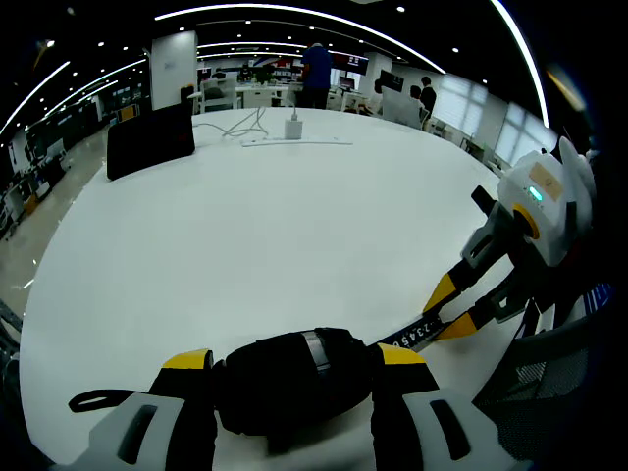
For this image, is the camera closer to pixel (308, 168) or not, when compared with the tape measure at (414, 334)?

No

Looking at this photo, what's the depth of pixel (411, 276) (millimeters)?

217mm

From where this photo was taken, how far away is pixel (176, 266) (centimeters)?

19.0cm

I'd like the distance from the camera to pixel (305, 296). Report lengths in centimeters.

18.8cm

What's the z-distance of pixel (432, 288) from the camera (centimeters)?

20.7cm

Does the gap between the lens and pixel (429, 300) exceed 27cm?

No

